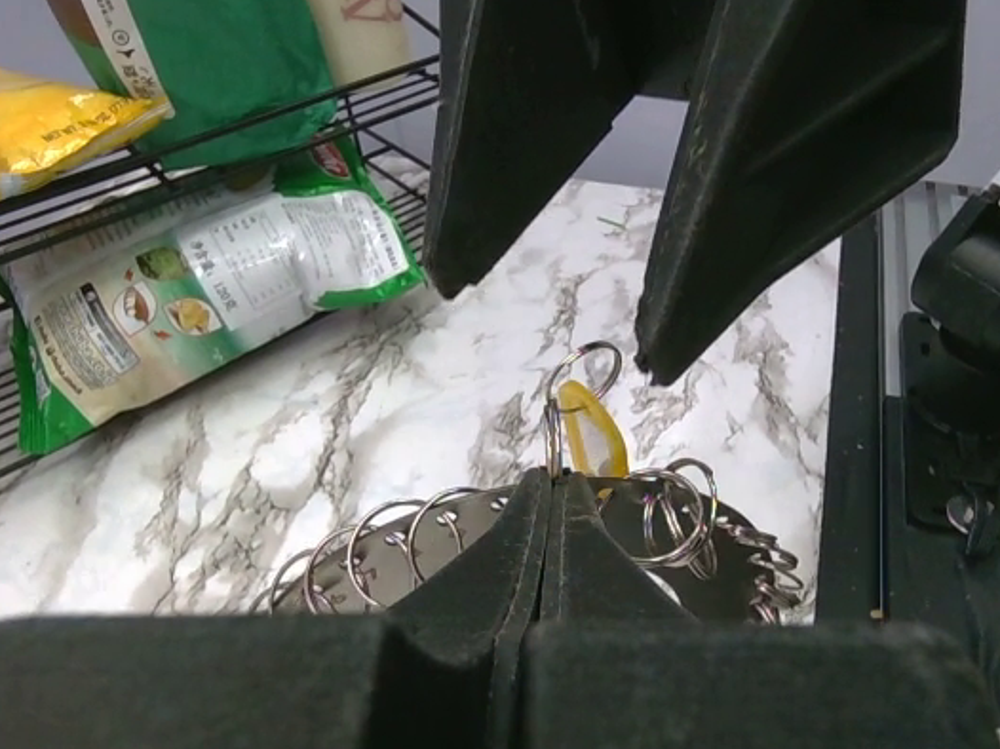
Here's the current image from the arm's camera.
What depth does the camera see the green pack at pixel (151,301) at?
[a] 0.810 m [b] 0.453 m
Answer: [b]
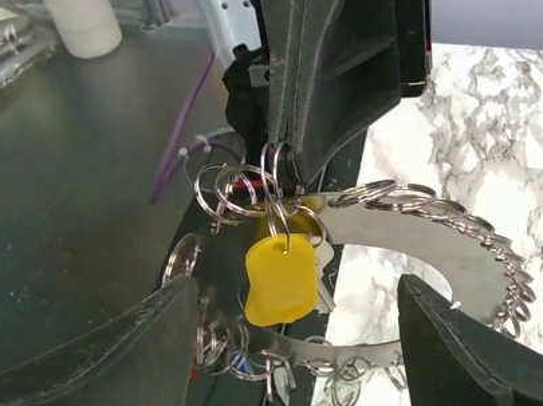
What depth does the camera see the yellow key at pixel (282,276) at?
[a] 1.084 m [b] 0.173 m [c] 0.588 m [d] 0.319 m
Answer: [b]
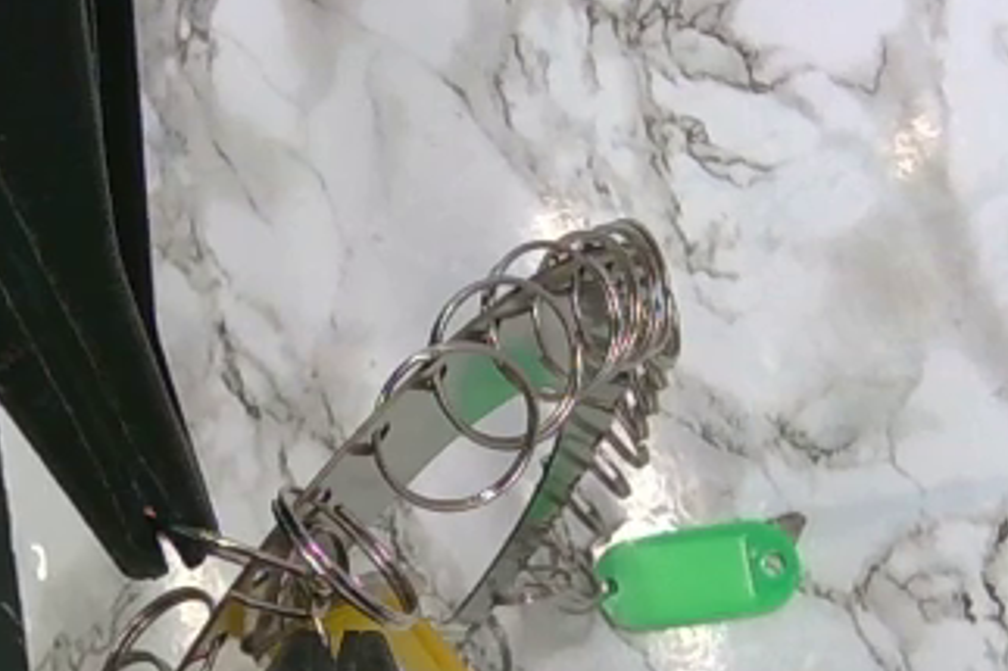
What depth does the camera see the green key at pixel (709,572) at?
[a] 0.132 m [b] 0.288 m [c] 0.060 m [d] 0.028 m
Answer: [b]
